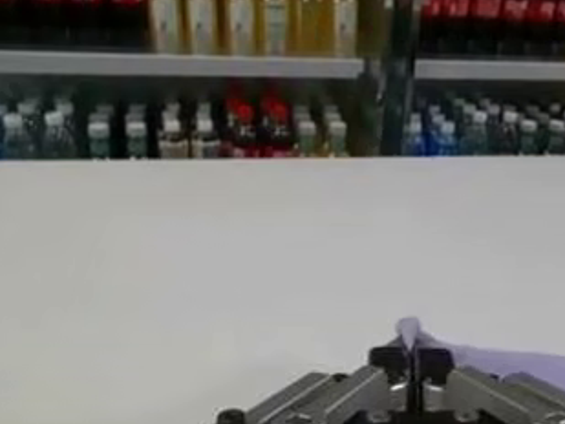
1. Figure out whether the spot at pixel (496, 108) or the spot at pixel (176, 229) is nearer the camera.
spot at pixel (176, 229)
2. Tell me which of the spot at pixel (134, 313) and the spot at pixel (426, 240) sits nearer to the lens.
spot at pixel (134, 313)
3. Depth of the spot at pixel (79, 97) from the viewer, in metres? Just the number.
1.433
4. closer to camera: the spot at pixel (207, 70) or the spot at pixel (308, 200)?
spot at pixel (308, 200)
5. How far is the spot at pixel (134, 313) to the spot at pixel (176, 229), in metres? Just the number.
0.092
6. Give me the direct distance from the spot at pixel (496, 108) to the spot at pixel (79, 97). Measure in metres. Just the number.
0.986
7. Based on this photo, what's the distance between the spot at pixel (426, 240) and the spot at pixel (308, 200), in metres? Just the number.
0.098
